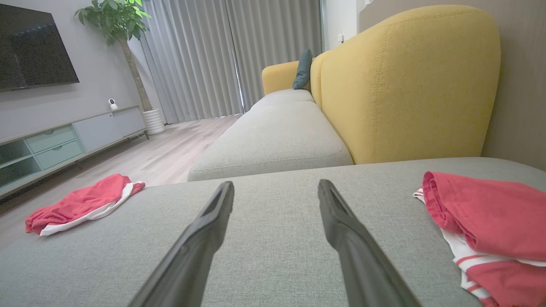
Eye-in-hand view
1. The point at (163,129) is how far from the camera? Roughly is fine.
3.4 m
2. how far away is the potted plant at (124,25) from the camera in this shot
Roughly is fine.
2.7 m
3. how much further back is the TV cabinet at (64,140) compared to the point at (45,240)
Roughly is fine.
1.5 m
